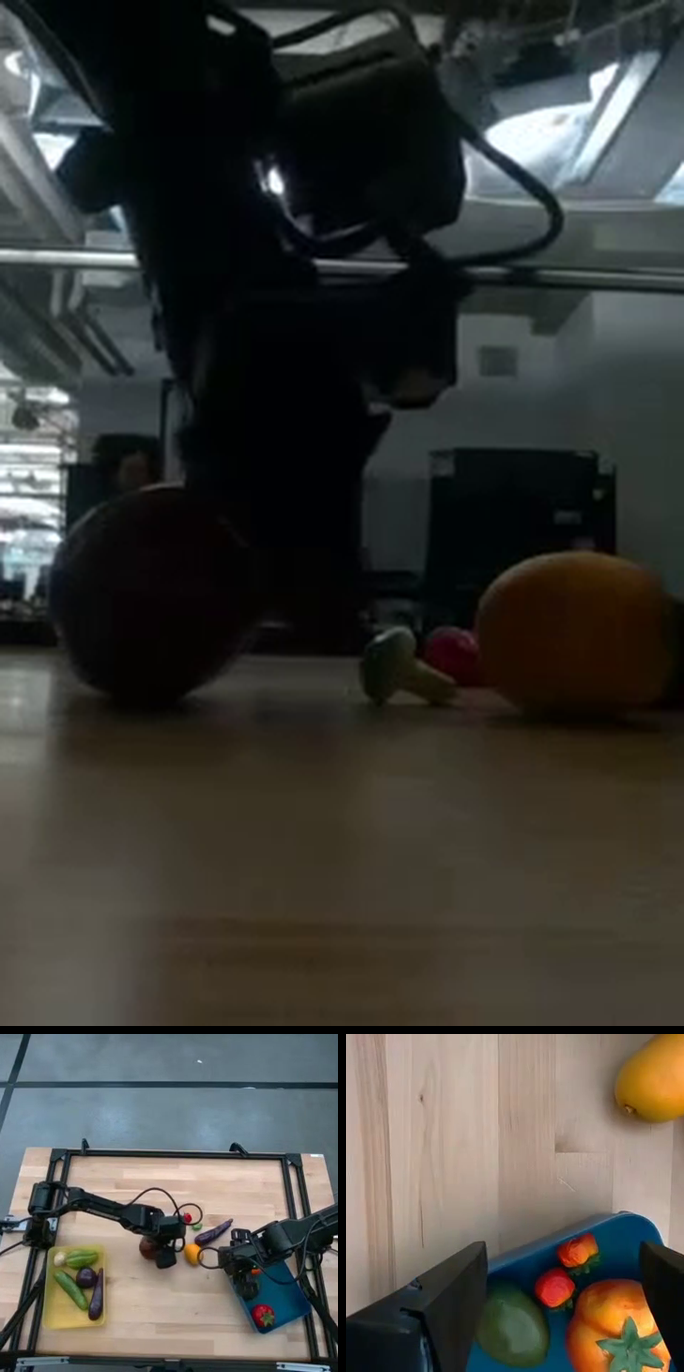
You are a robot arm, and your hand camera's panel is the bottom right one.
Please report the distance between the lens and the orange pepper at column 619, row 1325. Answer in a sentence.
The depth of the orange pepper at column 619, row 1325 is 7.6 in.
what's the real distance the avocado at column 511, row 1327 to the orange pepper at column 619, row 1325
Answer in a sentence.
The distance from the avocado at column 511, row 1327 to the orange pepper at column 619, row 1325 is 2.9 in.
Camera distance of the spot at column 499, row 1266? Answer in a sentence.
The distance between the lens and the spot at column 499, row 1266 is 7.8 in.
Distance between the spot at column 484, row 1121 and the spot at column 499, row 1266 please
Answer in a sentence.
A string stretched from the spot at column 484, row 1121 to the spot at column 499, row 1266 would measure 4.8 in.
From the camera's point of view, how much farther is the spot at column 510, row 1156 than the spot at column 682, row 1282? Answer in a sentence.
The range offset of the spot at column 510, row 1156 beyond the spot at column 682, row 1282 is 7.0 in.
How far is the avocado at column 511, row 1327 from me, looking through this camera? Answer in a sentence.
The range from the camera to the avocado at column 511, row 1327 is 8.5 in.
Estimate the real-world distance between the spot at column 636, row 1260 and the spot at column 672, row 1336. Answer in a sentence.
The spot at column 672, row 1336 lies at a distance from the spot at column 636, row 1260 of about 6.6 in.
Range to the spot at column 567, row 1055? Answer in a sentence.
The spot at column 567, row 1055 has a depth from the camera of 9.4 in.
